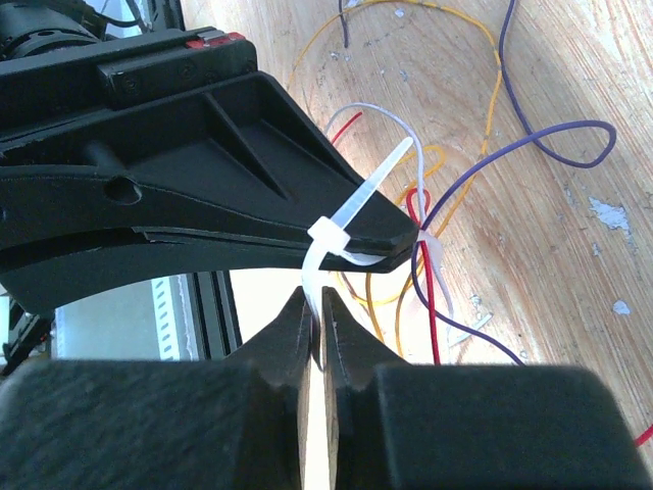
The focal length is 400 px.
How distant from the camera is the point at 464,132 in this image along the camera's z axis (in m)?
0.196

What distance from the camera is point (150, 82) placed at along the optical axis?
0.119 meters

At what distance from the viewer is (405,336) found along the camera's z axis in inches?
8.21

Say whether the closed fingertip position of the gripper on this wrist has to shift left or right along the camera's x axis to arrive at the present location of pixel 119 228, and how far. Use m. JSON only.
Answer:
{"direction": "left", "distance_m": 0.058}

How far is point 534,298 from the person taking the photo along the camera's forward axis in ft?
0.551

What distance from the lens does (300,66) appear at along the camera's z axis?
288mm

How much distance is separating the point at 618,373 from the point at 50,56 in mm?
215

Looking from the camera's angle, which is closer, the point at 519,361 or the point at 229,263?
the point at 229,263

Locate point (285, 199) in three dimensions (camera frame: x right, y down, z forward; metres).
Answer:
(-0.013, -0.014, 0.119)

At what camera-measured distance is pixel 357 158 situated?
24.3 centimetres

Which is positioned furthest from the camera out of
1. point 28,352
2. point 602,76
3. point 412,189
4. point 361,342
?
point 28,352

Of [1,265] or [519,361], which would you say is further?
[519,361]

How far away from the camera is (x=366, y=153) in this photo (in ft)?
0.780

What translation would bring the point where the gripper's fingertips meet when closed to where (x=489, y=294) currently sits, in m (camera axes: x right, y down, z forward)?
(0.078, 0.003, 0.032)

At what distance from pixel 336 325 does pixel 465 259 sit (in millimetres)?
108

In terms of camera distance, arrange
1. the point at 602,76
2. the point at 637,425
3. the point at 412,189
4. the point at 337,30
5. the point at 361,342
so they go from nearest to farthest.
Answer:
the point at 637,425, the point at 361,342, the point at 602,76, the point at 412,189, the point at 337,30

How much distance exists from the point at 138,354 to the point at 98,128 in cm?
37.9

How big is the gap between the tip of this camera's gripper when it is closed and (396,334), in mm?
81

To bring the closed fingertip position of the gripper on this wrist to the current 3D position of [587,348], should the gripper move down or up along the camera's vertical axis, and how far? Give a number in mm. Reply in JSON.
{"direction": "down", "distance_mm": 21}

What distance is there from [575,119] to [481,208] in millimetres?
52

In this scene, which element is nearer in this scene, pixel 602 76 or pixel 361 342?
pixel 361 342

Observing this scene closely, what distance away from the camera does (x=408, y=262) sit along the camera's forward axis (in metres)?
0.211

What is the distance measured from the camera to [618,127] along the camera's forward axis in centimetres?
15.2

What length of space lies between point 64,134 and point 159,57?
3.8 centimetres

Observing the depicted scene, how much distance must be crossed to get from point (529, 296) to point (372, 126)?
12.9cm

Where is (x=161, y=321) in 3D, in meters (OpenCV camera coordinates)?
(-0.166, 0.073, 0.397)

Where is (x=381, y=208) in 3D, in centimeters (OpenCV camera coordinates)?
(1.5, -1.1, 11.7)
